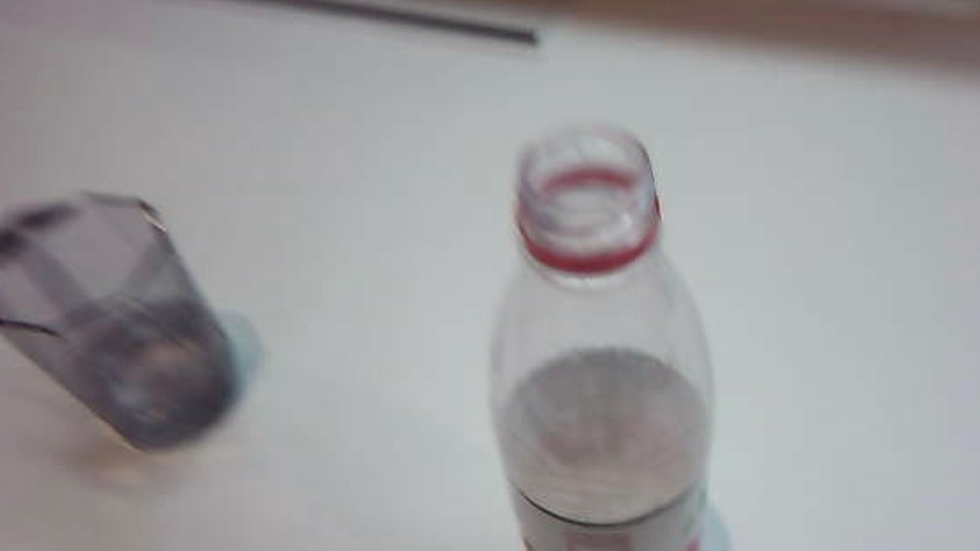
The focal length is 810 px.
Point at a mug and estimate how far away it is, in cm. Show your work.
Pixel: (114, 326)
Edges: (36, 205), (176, 445)
Apparent size = √((176 − 36)² + (445 − 205)²) = 278 px
Real size ≈ 12.9 cm
Depth = focal length × real size / apparent size = 810 × 12.9 / 278 = 37.6 cm
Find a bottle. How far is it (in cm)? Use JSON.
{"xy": [602, 431], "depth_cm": 20.4}
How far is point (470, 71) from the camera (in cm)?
60.3
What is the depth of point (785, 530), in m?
0.358
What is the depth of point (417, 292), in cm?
46.7
